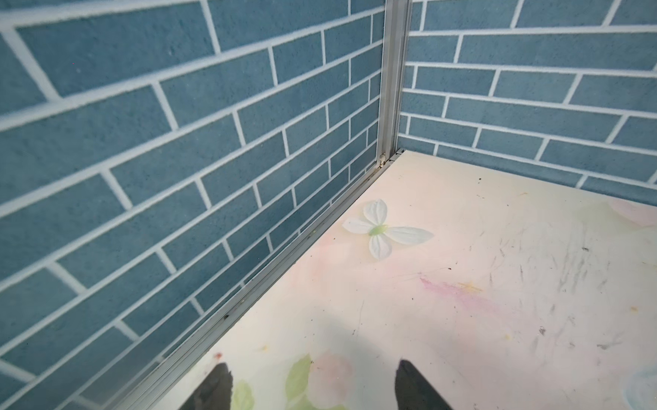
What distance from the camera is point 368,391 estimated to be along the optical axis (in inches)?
8.13

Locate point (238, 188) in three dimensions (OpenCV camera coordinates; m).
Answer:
(-0.107, -0.017, 0.291)

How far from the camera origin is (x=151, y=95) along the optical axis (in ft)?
0.639

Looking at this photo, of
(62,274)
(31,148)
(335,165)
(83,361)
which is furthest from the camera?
(335,165)

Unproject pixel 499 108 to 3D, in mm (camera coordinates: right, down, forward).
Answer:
(273, -142, 441)

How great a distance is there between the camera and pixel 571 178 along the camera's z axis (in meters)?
0.427

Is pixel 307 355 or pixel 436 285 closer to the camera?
pixel 307 355

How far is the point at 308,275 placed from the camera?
30.3 cm

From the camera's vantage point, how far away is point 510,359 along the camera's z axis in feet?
0.730

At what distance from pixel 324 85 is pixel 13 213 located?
0.332 meters

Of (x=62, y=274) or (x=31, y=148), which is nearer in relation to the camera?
(x=31, y=148)

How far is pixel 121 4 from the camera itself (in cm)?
16.9

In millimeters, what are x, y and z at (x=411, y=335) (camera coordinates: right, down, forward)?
(81, 120, 242)

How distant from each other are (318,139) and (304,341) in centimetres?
26.5

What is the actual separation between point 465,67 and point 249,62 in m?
0.358

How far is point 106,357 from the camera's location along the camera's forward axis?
21.7cm

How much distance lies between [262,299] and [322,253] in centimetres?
9.4

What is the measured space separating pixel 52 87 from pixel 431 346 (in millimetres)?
341

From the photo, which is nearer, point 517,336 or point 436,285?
point 517,336

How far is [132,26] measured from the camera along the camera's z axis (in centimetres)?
17.6

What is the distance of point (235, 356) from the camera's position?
0.232 metres

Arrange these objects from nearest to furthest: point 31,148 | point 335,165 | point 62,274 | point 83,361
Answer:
point 31,148 < point 62,274 < point 83,361 < point 335,165

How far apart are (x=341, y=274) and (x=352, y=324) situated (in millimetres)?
62
